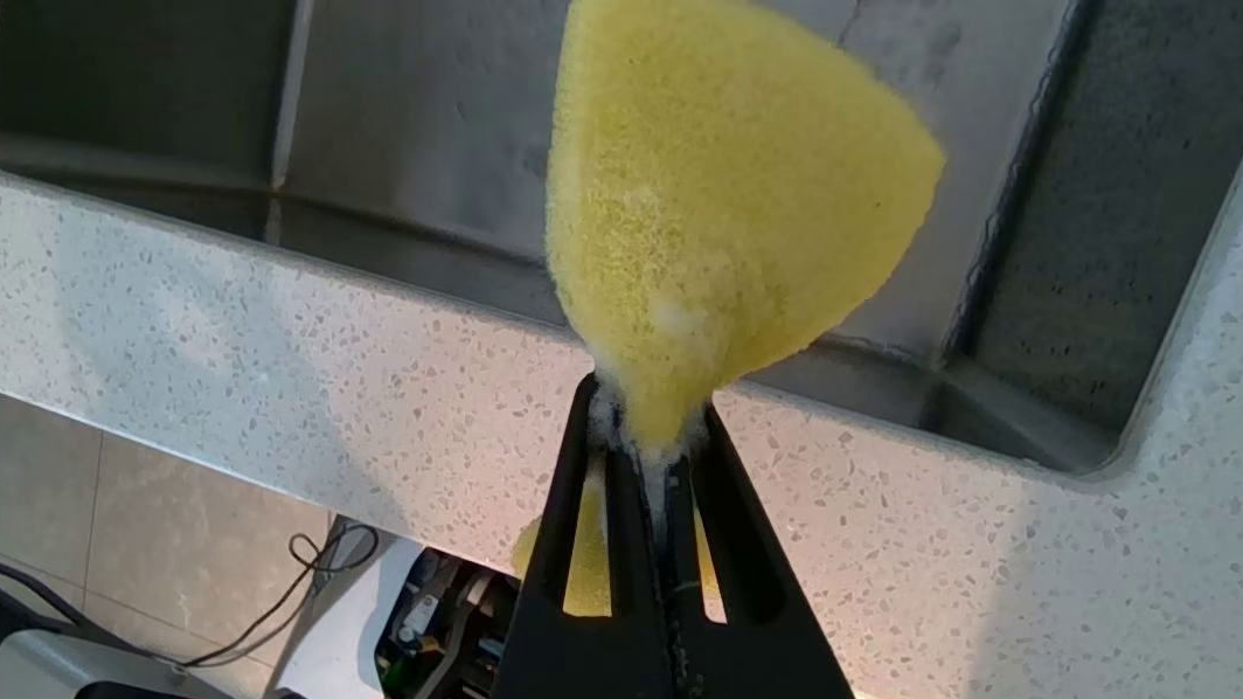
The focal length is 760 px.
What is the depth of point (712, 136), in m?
0.093
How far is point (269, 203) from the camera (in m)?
0.534
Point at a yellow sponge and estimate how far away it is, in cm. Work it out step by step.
Location: (724, 200)
Edge pixels: (554, 279), (845, 55)
Apparent size = √((845 − 554)² + (279 − 55)²) = 367 px
Real size ≈ 4.8 cm
Depth = focal length × real size / apparent size = 760 × 4.8 / 367 = 9.9 cm
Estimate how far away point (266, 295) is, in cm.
32.0
